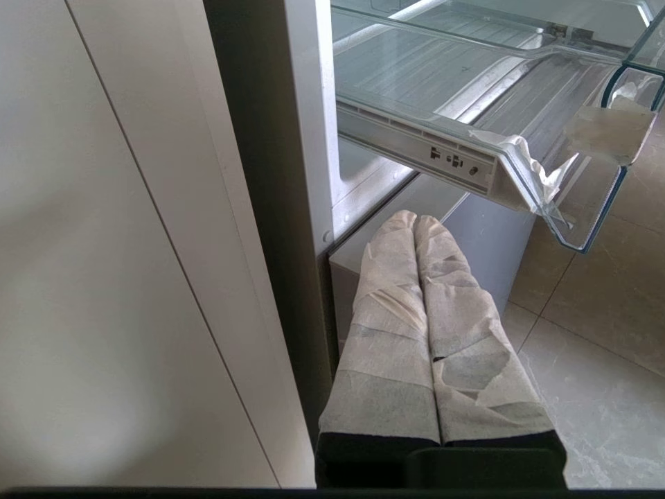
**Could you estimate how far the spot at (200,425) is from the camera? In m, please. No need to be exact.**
0.39m

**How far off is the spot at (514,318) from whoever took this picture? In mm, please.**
1301mm

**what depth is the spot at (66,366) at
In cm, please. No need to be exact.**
26cm

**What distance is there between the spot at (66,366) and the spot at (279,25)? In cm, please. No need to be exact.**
23cm

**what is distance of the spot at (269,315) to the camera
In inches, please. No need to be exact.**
17in

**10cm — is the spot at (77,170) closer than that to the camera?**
no

